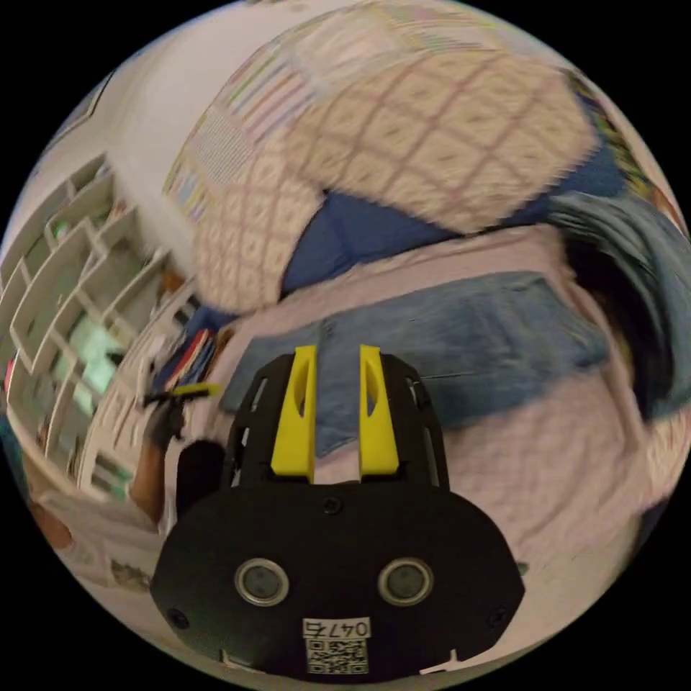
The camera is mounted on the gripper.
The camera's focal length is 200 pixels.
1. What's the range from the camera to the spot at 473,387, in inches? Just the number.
9.3
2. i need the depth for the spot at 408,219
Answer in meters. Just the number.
0.478
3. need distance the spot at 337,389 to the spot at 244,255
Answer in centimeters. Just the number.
78.4
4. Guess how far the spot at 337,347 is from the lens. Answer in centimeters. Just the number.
43.2
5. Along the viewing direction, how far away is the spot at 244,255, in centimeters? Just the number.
77.4
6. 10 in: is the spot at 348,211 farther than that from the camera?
yes
